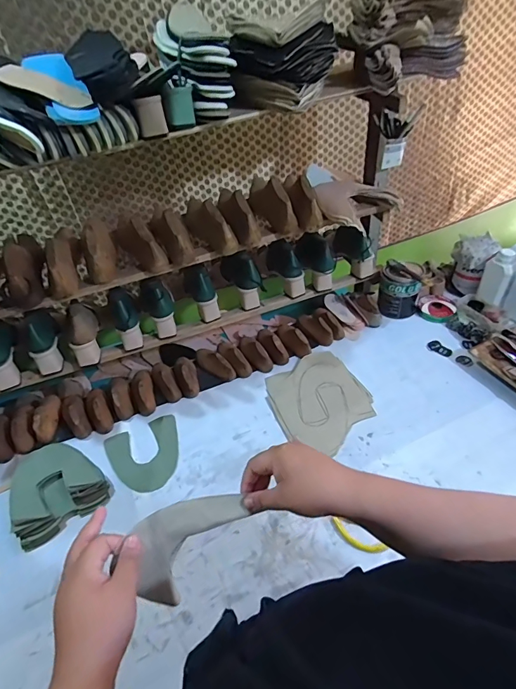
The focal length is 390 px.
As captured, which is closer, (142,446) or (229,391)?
(142,446)

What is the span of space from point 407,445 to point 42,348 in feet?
2.685

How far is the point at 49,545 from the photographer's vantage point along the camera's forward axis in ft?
2.391

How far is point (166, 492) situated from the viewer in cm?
79.4

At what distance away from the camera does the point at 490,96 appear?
129.6 cm

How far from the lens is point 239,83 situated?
2.335ft

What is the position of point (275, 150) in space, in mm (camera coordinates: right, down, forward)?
(50, -560, 1140)

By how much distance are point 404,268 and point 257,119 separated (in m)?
0.563

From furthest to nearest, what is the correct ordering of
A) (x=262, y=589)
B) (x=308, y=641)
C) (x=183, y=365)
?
(x=183, y=365), (x=262, y=589), (x=308, y=641)

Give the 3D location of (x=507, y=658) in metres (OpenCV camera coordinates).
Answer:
(0.126, 0.158, 0.199)

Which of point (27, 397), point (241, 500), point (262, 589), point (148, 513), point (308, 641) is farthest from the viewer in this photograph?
point (27, 397)

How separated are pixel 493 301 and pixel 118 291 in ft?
3.173

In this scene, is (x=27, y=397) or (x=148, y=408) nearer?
(x=148, y=408)

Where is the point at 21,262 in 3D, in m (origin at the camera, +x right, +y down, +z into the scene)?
(-0.463, -0.160, 0.774)

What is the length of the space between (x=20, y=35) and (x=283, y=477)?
0.998 meters

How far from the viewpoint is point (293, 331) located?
103.6cm

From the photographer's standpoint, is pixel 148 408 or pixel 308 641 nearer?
pixel 308 641

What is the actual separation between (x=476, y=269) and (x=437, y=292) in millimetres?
113

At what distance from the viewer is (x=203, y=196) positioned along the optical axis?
114.3 centimetres

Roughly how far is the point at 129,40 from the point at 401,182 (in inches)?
36.87

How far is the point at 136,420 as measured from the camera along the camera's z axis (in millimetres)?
928

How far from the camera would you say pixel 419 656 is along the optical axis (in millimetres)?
222

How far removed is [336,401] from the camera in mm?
909
